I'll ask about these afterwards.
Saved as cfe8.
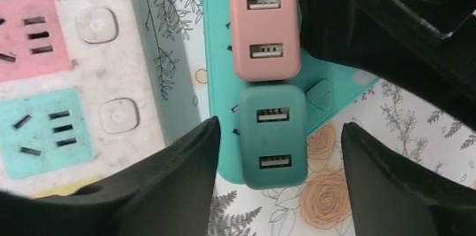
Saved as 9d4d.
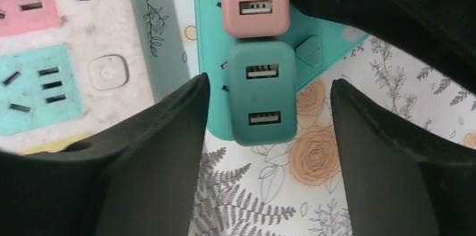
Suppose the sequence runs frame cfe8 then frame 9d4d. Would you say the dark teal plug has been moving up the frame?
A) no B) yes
B)
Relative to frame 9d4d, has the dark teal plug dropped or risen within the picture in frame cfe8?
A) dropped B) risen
A)
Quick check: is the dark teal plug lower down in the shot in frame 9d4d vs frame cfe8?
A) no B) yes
A)
